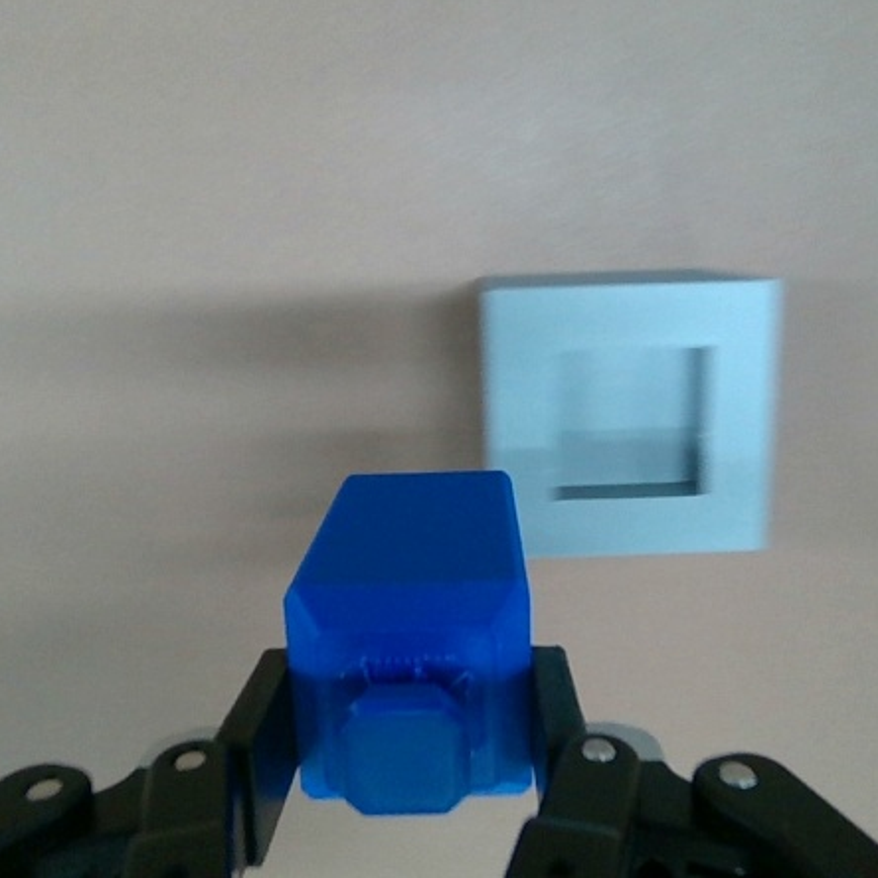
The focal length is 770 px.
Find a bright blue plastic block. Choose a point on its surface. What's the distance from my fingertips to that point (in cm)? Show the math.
Where the fingertips would meet: at (419, 666), depth ≈ 15.5 cm
Bright blue plastic block: at (408, 596), depth ≈ 14.5 cm
Ahead = object depth - fingertip depth = 14.5 - 15.5 = -1.0 cm
Right of the fingertips ≈ -0.2 cm
Down from the fingertips ≈ -1.7 cm
Distance = √(ahead² + right² + down²) = √((-1.0)² + (-0.2)² + (-1.7)²) = 2.0 cm
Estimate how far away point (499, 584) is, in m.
0.15
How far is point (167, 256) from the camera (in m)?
0.31
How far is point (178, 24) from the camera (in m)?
0.29
